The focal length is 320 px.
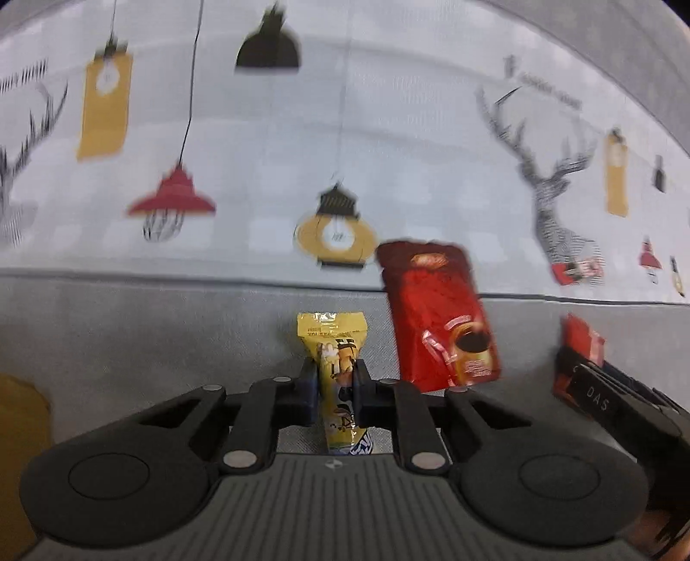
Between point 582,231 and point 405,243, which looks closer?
point 405,243

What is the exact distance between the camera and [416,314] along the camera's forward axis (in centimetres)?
20.9

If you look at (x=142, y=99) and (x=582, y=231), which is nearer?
(x=142, y=99)

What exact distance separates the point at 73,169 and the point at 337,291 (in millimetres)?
284

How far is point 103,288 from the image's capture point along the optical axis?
7.22 inches

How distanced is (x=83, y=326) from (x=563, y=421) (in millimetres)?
351

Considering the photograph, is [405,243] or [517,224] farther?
[517,224]

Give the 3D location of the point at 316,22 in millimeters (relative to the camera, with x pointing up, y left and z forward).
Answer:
(230, 18, 208)

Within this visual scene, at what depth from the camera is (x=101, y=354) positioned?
0.160 metres

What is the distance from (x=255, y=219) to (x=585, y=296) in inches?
12.65

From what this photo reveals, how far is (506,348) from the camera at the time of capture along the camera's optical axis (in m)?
0.210

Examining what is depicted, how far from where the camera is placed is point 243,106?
0.237 meters

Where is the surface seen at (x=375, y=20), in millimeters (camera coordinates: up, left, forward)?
(239, -34, 210)

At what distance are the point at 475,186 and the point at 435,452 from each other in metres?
0.275

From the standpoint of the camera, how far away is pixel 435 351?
0.647 feet

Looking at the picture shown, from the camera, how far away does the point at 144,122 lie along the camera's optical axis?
22.9 centimetres

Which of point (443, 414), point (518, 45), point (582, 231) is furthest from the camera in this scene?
point (582, 231)

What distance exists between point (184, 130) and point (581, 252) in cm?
42.5

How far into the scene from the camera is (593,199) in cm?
29.5

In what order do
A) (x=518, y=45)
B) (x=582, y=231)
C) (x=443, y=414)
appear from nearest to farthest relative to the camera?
(x=443, y=414)
(x=518, y=45)
(x=582, y=231)

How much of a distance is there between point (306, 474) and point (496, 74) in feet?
1.166

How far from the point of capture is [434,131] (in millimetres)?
262

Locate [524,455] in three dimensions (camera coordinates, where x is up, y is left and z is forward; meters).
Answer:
(-0.037, -0.042, 0.056)
